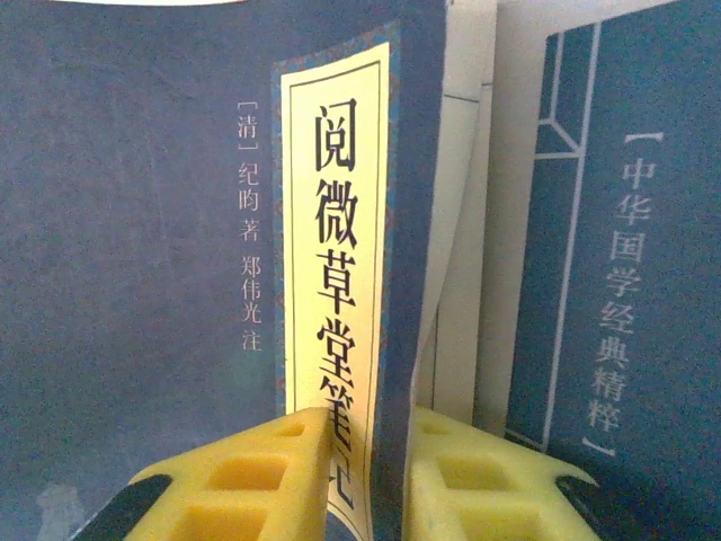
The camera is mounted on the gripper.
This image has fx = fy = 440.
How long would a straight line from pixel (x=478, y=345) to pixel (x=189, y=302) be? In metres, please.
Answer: 0.072 meters.
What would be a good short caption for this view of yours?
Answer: Gripper pinching a Chinese book
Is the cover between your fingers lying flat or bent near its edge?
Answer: It is bent near its edge.
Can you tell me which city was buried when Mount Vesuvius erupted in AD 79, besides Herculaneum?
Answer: Pompeii was buried by that eruption.
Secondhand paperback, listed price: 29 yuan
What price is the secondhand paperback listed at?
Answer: The secondhand paperback is listed at 29 yuan.
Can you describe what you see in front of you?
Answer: My two yellow gripper fingers are around the edge of a dark blue book cover with Chinese writing on a pale yellow title panel. To the right is another dark blue-green cover with pale Chinese characters, and a pale surface shows between them.
